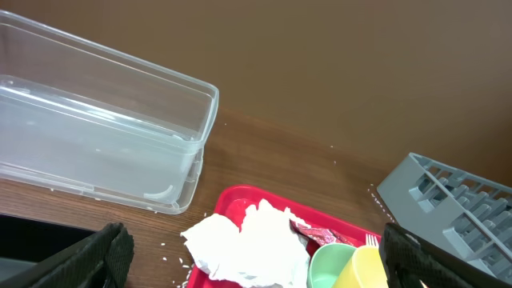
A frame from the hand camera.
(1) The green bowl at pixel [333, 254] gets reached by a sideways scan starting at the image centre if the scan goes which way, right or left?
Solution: Right.
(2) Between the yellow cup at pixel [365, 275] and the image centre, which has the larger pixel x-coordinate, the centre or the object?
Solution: The object.
